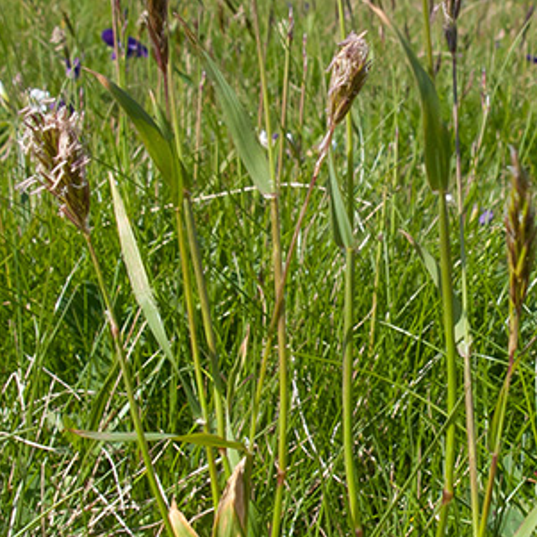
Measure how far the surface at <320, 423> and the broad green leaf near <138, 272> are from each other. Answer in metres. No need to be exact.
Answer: 0.09 m
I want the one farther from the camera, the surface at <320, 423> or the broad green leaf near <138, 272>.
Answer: The surface at <320, 423>
